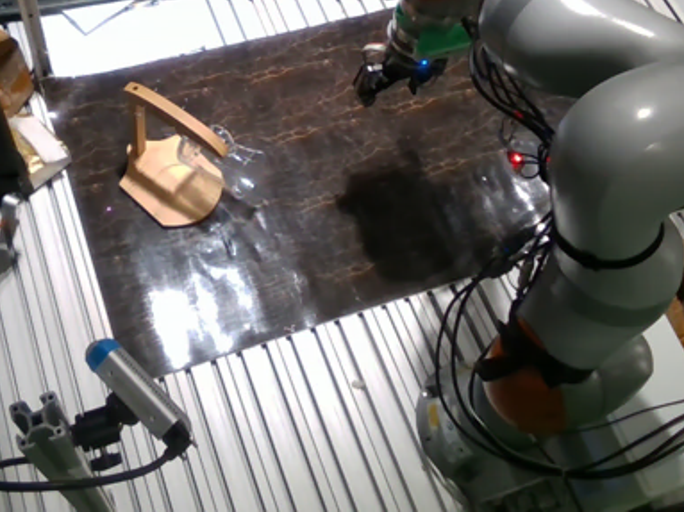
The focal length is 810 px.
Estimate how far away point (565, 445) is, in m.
0.976
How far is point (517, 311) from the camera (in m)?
0.950
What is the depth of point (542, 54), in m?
0.828
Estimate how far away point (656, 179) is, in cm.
69.6
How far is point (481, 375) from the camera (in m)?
0.987
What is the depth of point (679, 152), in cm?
68.7
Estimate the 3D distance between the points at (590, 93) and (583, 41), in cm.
9.6
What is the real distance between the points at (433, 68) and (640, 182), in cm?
63.7
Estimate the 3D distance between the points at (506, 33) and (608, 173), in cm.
22.0
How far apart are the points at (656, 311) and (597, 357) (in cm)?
8.3
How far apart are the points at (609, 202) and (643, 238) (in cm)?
7.1
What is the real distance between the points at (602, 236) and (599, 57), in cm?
18.5
